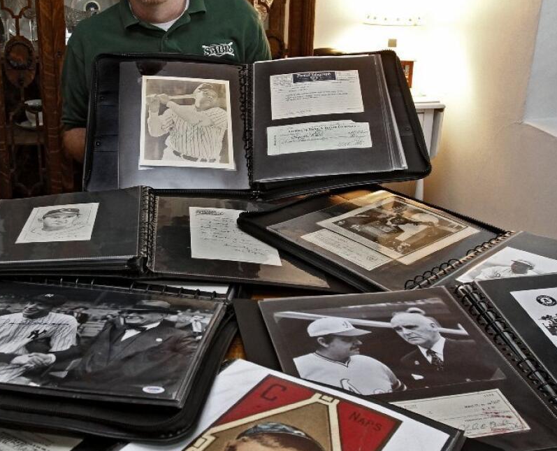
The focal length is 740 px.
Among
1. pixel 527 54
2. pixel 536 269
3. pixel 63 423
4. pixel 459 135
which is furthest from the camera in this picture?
pixel 459 135

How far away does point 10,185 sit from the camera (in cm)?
246

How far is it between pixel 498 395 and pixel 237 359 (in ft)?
0.90

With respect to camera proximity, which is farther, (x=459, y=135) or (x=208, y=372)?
(x=459, y=135)

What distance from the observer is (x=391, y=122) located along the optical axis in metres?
1.28

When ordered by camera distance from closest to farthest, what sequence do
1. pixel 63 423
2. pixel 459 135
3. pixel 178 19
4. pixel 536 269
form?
pixel 63 423 < pixel 536 269 < pixel 178 19 < pixel 459 135

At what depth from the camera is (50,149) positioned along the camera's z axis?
2.45m

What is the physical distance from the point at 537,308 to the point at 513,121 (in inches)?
64.5

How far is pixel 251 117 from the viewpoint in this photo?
1273 millimetres

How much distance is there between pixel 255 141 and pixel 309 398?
24.4 inches

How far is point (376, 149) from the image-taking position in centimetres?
125

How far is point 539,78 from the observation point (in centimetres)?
228

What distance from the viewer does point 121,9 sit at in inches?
74.4

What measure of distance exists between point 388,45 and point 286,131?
1731mm

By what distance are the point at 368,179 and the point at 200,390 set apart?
0.60 metres

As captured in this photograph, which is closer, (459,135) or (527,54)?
(527,54)

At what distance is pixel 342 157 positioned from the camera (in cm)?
123

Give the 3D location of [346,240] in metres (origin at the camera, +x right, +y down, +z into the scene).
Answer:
(0.10, 0.02, 1.09)

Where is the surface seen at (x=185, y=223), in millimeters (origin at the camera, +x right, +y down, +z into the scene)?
(-143, -3, 1128)

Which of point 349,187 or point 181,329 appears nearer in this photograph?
point 181,329

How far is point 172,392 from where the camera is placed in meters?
0.70

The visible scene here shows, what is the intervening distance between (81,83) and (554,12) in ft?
4.54

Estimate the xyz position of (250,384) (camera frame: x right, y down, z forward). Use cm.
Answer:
(-3, 16, 75)
